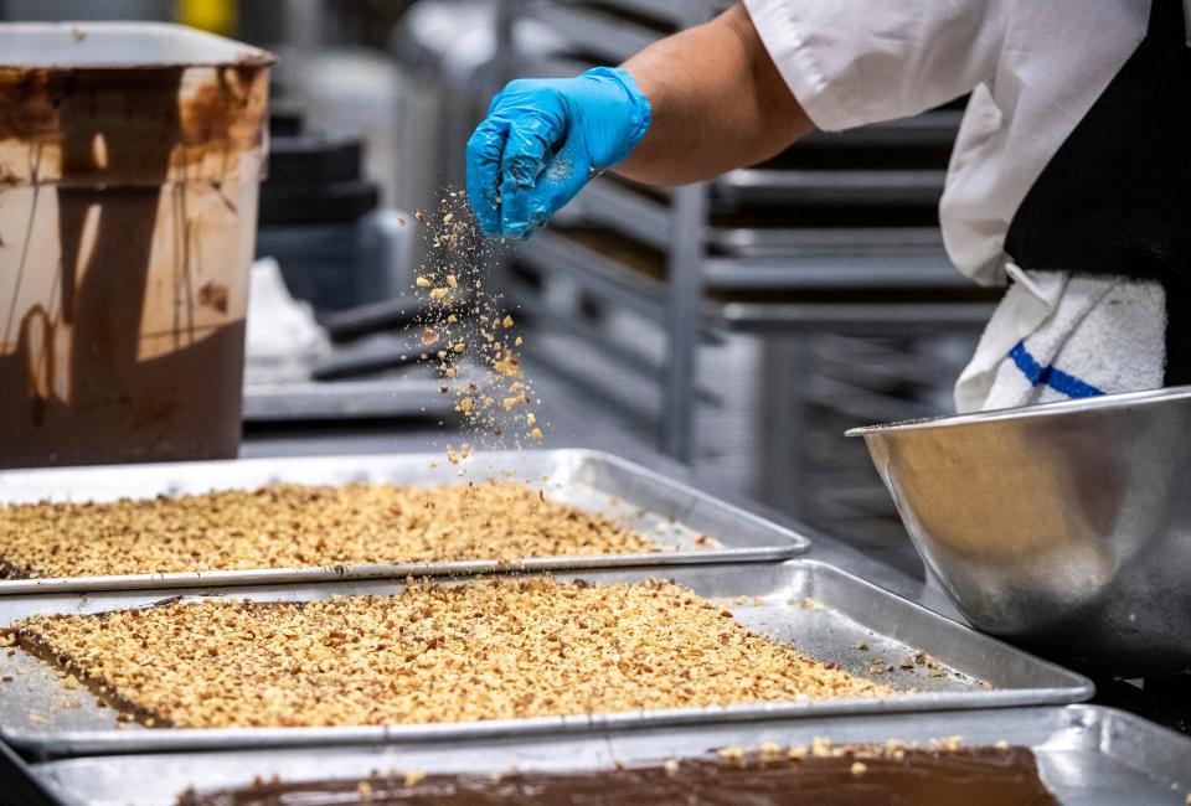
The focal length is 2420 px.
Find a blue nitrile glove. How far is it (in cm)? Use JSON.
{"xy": [550, 145], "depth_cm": 153.6}
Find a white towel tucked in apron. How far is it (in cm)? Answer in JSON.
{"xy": [1067, 341], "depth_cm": 153.4}
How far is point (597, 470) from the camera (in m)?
1.811
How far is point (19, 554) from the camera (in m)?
1.555
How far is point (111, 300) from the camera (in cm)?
173.8
